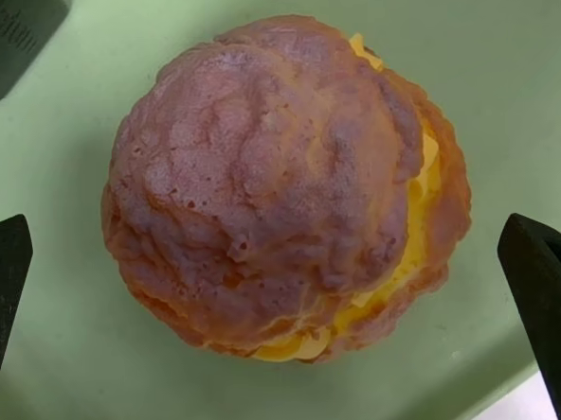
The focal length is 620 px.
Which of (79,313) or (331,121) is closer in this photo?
(331,121)

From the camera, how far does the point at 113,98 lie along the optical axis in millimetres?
160

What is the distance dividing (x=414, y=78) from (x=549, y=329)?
0.269 ft

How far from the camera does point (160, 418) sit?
0.163 metres

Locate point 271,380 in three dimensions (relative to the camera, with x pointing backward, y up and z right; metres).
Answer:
(-0.165, -0.047, -0.003)

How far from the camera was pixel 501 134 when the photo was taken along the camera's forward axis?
0.549 feet

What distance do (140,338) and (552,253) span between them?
0.337 ft

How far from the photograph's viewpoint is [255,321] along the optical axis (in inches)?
4.44

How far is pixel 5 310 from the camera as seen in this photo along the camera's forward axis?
0.328 feet

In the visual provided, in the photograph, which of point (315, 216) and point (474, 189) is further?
point (474, 189)

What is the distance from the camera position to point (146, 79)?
0.526 feet

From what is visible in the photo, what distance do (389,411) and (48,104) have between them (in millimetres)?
123

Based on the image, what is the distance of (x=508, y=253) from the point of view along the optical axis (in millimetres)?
129

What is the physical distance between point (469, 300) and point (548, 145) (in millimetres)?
44

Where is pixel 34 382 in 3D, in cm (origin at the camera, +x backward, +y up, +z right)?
(-16.0, -4.8, -6.8)

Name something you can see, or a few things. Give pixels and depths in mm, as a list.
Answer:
- bun (276,191): 105 mm

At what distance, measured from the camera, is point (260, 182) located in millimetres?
103
